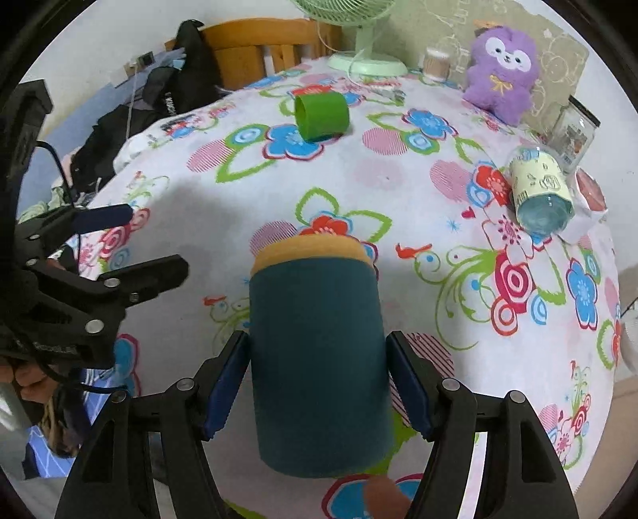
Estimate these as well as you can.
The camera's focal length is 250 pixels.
Operator: What distance is the dark teal cup at 319,359 from the camera at? Give it in inches. Just the number.
Robot: 3.5
Operator: What's the depth to the point at 477,248? Give it in inches. Just the number.
Robot: 6.8
Operator: Not the pixel distance, the real one: how far is the dark teal cup at 319,359 from the point at 170,208? Give it in inches. Just the number.
Robot: 8.3
Operator: In terms of depth, which comes first from the camera: the point at 463,429 or the point at 186,167?
Robot: point at 463,429
Operator: From the camera, how far is the point at 170,208? Give it in inches. Just the number.
Robot: 8.1
Operator: How much distance separates the camera from the point at 272,154? Give it in inches. Just the number.
Robot: 9.1
Operator: Quick check: how far is the point at 186,167 from the point at 433,254? Give it in inches. Just the number.
Robot: 10.7
